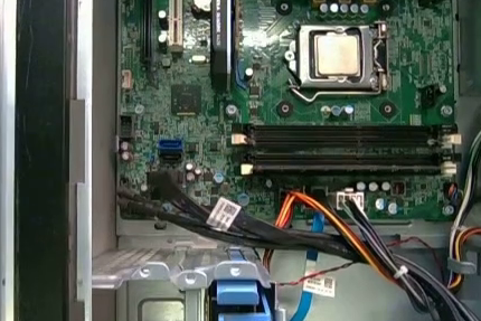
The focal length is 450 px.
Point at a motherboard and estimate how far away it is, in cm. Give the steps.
Location: (288, 54)
Opposite edges: (120, 69), (454, 69)
Size in the image = 454 - 120 = 334 px
Actual size ≈ 24.3 cm
Distance from the camera = focal length × actual size / size in the image = 450 × 24.3 / 334 = 32.7 cm
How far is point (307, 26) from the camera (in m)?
0.32
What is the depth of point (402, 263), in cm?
26.7
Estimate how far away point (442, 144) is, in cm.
31.0
